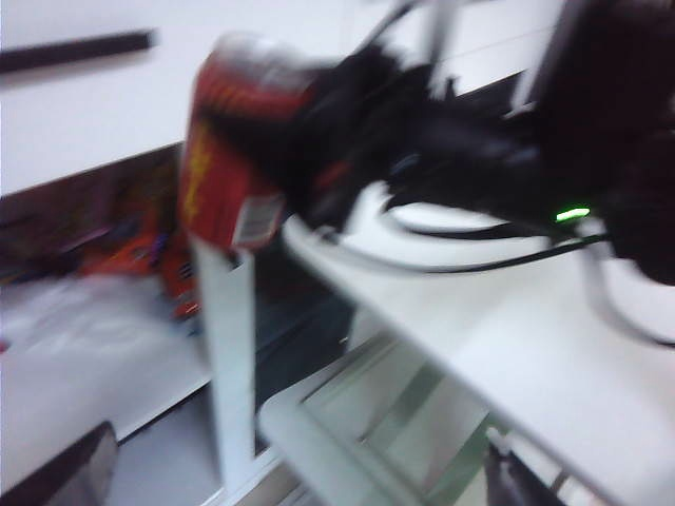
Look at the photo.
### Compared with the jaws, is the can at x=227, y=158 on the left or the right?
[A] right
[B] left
[B] left

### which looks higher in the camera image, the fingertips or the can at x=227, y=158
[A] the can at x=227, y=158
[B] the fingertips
[A] the can at x=227, y=158

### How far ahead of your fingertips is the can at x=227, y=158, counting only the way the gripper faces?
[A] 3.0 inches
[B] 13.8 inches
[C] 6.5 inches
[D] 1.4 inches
[C] 6.5 inches

